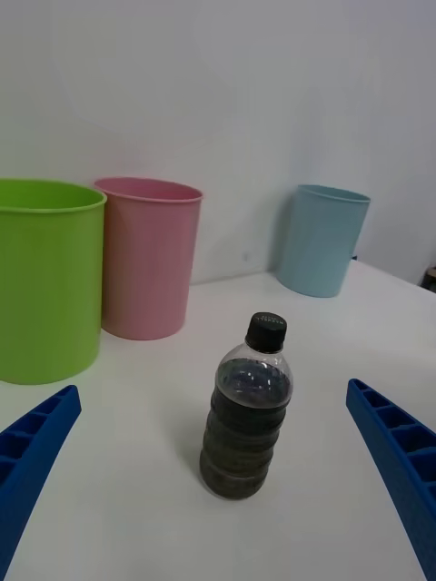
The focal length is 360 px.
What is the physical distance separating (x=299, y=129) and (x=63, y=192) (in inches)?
20.16

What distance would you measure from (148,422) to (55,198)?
319 millimetres

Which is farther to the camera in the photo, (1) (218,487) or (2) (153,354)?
(2) (153,354)

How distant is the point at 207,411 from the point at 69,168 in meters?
0.399

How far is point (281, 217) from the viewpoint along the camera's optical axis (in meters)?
0.829

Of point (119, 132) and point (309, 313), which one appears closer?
point (119, 132)

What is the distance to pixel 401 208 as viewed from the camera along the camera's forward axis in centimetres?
112.4

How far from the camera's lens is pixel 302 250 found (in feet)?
2.536

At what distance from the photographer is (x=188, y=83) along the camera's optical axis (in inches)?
22.62

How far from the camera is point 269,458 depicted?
0.332 metres

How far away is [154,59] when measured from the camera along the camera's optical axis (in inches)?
20.85

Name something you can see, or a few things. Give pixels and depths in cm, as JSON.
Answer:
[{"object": "bottle", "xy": [248, 422], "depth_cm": 29.5}]

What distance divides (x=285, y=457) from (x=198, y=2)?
64.4 centimetres

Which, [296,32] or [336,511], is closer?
[336,511]

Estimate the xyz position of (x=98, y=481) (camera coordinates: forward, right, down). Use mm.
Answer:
(337, -112, 180)

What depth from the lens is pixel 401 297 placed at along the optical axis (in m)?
0.870

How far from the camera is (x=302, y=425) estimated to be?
44.2 cm

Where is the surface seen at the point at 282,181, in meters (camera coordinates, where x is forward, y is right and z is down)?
(0.785, 0.146, -0.245)
